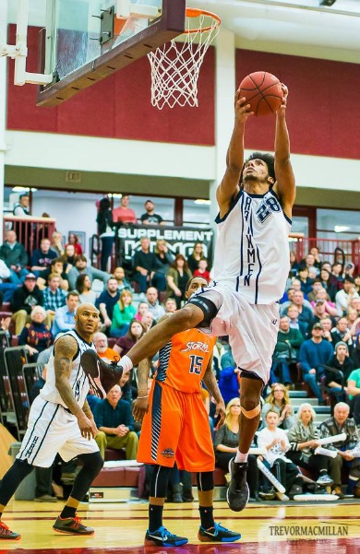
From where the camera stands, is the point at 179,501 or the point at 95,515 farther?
the point at 179,501

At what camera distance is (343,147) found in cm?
2417

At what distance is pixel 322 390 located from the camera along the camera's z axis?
53.1 feet

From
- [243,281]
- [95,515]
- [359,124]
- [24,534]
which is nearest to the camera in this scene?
[243,281]

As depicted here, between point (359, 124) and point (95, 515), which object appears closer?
point (95, 515)

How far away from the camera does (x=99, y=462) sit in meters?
8.27

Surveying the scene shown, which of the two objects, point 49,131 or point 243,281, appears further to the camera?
point 49,131

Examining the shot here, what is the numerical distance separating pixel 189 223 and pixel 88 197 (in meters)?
2.90

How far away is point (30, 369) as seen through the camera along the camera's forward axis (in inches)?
528

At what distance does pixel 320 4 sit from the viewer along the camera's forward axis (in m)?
21.0

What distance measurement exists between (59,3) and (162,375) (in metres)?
4.18

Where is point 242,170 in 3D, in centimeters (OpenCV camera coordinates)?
(46, -80, 695)

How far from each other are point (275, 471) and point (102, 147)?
11093 mm

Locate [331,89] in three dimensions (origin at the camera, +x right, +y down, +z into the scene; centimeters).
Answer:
(394, -486, 2422)

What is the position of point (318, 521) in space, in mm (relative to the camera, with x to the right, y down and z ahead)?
(1383, 2452, 9352)

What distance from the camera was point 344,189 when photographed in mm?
23859

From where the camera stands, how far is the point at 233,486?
7109 millimetres

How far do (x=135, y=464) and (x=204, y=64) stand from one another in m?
13.0

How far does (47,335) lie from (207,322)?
856 cm

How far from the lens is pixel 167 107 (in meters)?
22.6

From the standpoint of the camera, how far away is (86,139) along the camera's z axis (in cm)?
2177

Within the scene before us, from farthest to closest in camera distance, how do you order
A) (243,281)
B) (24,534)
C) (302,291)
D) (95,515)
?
1. (302,291)
2. (95,515)
3. (24,534)
4. (243,281)

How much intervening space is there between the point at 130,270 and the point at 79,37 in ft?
36.1
